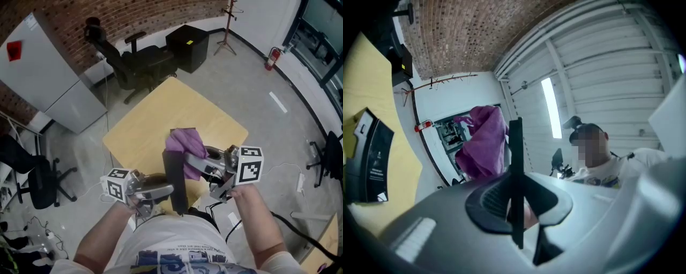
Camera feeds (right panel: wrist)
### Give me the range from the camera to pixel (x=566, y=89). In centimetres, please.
I'd say 117.0 cm.

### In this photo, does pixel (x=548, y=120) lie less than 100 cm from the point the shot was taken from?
no

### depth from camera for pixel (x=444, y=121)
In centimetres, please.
Depth: 177.0 cm.

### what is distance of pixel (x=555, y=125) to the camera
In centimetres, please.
Around 143.8 cm.

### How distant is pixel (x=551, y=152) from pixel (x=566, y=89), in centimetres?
approx 166.3 cm

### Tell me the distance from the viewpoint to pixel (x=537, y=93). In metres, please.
It's about 1.848 m away.

